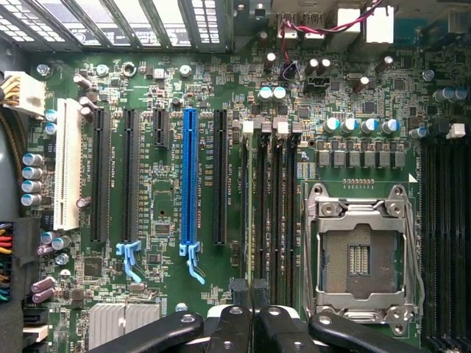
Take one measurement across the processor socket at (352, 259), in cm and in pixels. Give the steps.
Physical size ≈ 7.7 cm
Edges: (303, 258), (416, 261)
Size in pixels = sqrt((416 - 303)^2 + (261 - 258)^2) = 113 px
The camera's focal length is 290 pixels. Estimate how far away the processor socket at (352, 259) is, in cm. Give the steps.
Depth = focal length * physical size / size in pixels = 290 * 7.7 / 113 = 19.8 cm
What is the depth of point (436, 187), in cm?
20.0
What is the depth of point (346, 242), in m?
0.197
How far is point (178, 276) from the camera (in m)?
0.199
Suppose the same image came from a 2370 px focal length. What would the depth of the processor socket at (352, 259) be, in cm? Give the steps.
Depth = focal length * physical size / size in pixels = 2370 * 7.7 / 113 = 161.5 cm
